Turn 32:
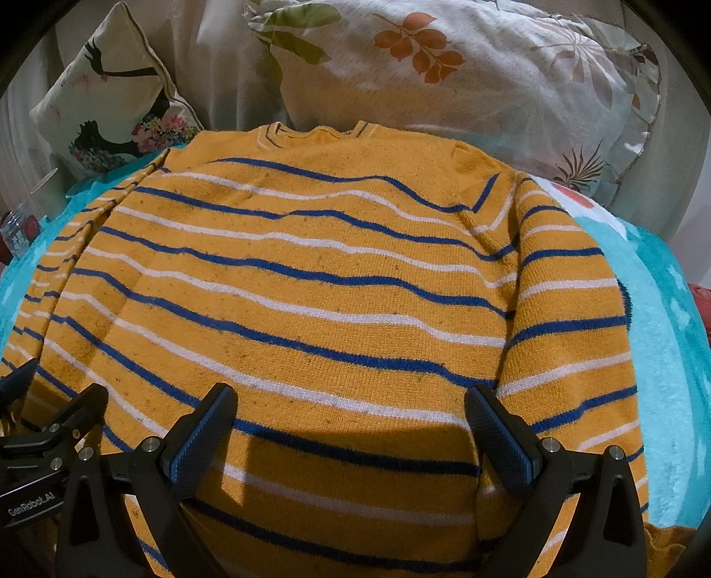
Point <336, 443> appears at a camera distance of 3.7 inches.
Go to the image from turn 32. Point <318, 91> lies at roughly 9.1 inches from the camera.
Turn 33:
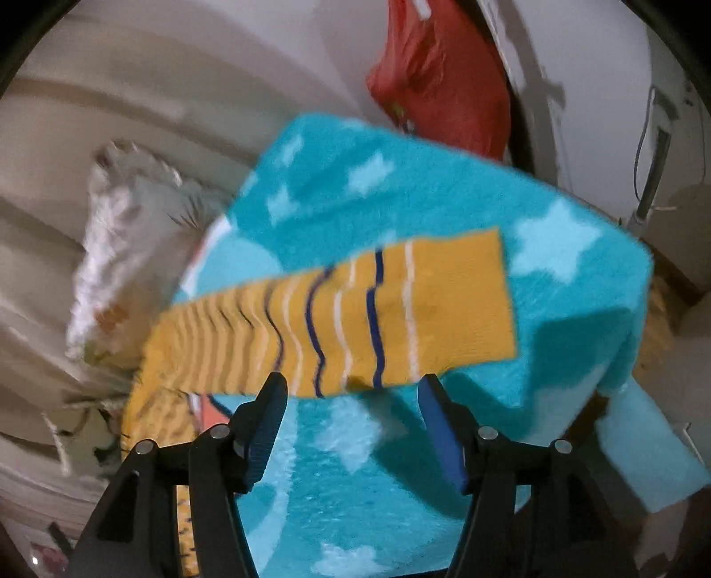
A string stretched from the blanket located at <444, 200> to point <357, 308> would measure 3.6 inches.
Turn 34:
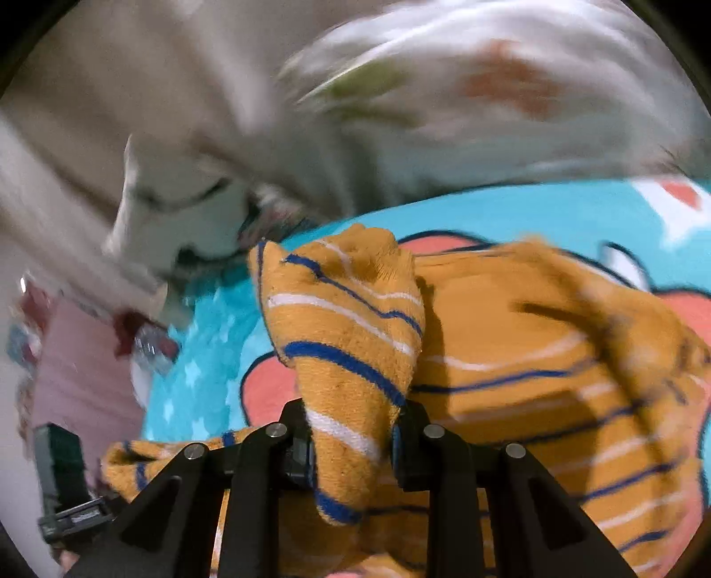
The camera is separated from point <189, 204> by 11.6 inches.
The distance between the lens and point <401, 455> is 2.8 inches.
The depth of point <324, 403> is 3.1 inches.
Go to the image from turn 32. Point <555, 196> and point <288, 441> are 12.3 inches apart.
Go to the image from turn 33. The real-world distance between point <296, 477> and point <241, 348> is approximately 4.8 inches.
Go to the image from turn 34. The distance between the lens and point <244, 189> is 13.1 inches.
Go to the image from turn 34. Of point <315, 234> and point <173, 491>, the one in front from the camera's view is point <173, 491>.
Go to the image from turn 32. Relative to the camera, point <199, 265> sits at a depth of 5.7 inches.
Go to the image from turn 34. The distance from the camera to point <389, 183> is 14.2 inches.
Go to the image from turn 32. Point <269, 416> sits 3.9 inches from the camera.
